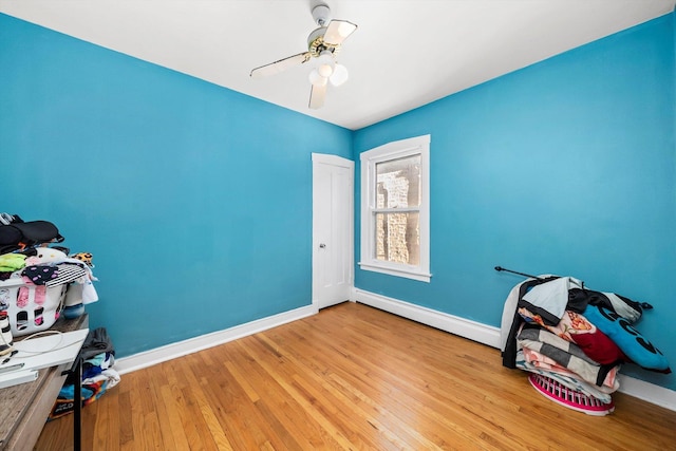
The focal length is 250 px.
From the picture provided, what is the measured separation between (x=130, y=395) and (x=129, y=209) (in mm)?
1485

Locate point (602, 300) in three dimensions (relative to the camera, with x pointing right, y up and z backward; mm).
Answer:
(1893, -537, -1753)

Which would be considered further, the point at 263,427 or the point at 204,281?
the point at 204,281

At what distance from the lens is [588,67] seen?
2.03 m

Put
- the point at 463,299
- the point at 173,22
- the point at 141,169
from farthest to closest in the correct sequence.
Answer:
the point at 463,299
the point at 141,169
the point at 173,22

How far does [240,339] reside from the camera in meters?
2.74

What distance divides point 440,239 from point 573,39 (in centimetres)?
205

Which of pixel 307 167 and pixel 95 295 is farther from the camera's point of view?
pixel 307 167

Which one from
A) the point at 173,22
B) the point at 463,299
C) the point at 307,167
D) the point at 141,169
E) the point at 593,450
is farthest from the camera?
the point at 307,167

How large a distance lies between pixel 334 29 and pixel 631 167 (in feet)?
7.88

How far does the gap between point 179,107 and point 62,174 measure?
3.56ft

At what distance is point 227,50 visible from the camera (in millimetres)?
2104

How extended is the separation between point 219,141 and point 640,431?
4.03m

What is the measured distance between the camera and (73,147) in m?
1.96

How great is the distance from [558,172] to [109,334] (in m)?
4.14

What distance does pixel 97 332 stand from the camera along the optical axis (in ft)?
6.46

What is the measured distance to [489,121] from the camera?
258 cm

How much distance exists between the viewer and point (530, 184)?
2328 mm

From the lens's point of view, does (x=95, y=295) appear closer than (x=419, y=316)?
Yes

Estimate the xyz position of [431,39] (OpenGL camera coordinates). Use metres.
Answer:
(0.75, 1.50, -1.97)

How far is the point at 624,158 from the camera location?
74.3 inches

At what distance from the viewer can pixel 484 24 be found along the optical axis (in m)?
1.82

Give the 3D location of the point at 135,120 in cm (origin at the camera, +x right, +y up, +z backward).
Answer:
(-181, 93, -219)
